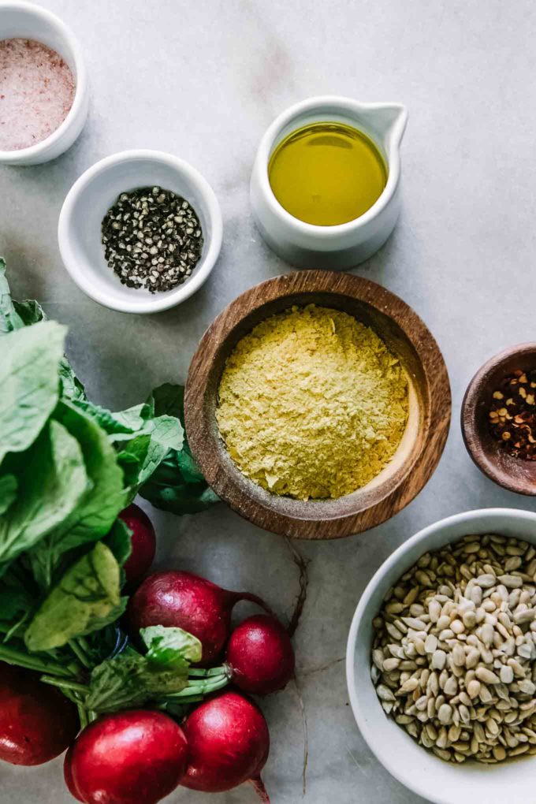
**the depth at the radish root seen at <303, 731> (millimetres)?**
~531 mm

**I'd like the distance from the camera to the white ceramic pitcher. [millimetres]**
~482 mm

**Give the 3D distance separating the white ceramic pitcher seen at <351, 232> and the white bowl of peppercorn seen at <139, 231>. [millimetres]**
~93 mm

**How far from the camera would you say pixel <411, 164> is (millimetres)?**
~527 mm

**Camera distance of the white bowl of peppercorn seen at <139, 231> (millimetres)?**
~516 mm

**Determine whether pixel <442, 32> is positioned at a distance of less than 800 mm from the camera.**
yes

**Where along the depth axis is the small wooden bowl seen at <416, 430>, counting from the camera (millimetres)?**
~488 mm

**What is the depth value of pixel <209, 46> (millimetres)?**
~526 mm

